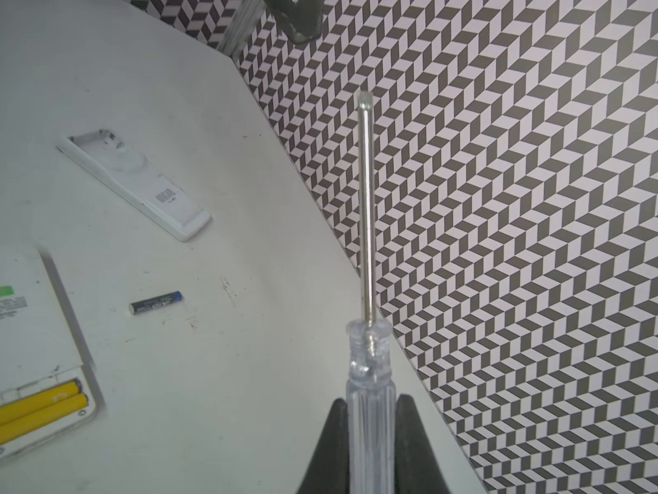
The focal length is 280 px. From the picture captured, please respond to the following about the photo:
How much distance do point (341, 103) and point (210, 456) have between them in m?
0.572

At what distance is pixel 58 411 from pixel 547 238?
579 mm

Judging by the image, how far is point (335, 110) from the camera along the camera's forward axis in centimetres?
58.7

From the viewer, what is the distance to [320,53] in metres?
0.594

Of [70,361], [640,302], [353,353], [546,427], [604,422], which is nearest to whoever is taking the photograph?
[353,353]

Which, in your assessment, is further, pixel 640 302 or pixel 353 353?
pixel 640 302

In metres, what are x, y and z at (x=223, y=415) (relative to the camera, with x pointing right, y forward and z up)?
(-0.103, 0.278, -0.156)

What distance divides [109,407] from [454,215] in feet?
1.629

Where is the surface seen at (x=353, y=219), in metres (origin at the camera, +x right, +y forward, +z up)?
(0.059, 0.587, 0.052)

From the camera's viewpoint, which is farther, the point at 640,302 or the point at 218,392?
the point at 640,302

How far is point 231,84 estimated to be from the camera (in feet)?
2.217

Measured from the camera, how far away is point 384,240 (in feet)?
1.822

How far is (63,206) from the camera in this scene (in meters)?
0.297

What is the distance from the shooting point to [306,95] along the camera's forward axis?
0.622 meters

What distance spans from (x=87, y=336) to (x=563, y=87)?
24.44 inches

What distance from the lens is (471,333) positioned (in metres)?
0.477

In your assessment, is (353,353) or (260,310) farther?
(260,310)

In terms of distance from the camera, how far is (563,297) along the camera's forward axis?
39.4 centimetres

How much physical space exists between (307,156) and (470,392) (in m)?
0.565

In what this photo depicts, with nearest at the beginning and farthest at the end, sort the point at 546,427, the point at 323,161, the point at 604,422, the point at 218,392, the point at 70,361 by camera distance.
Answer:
the point at 70,361, the point at 218,392, the point at 604,422, the point at 546,427, the point at 323,161

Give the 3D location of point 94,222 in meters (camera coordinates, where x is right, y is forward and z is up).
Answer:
(-0.231, 0.307, 0.022)

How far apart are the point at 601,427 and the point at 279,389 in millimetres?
507

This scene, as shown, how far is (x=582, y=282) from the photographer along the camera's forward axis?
1.243ft
